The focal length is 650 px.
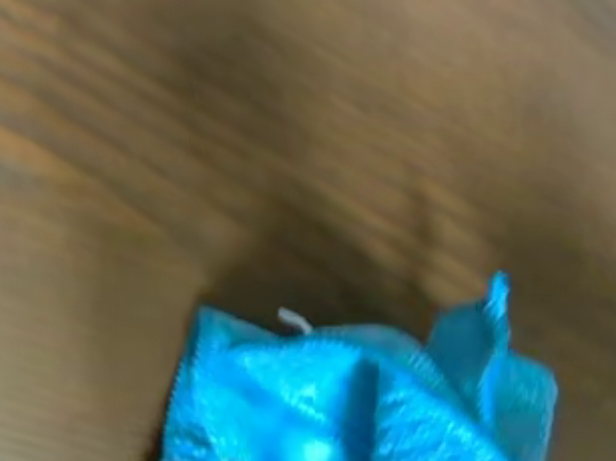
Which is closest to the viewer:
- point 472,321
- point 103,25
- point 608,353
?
point 472,321

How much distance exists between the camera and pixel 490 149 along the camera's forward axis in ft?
1.128

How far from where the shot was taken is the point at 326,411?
0.212m

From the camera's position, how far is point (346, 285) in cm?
29.3

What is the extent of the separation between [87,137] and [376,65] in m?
0.142

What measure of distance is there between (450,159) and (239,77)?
11.3 cm

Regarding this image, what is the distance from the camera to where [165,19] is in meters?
0.265

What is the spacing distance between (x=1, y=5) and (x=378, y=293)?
0.196m

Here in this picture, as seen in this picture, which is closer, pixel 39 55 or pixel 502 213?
pixel 39 55

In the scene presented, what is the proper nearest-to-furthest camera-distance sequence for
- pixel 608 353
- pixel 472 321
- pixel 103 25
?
pixel 472 321 < pixel 103 25 < pixel 608 353

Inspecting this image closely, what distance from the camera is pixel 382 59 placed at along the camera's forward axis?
1.042 ft

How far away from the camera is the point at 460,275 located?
32.5 centimetres

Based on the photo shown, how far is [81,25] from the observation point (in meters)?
0.247

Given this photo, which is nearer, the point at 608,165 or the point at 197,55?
the point at 197,55

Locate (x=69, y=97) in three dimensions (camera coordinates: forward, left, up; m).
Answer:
(0.241, 0.092, 0.052)

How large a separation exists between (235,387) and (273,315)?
0.172 feet

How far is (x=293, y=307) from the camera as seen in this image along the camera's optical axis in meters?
0.278

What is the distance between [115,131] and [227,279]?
0.244 feet

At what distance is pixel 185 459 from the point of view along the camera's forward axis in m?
0.237

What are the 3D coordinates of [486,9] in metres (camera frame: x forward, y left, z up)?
(0.354, -0.087, 0.111)

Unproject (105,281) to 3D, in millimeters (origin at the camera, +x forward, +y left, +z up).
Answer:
(239, 77, -19)
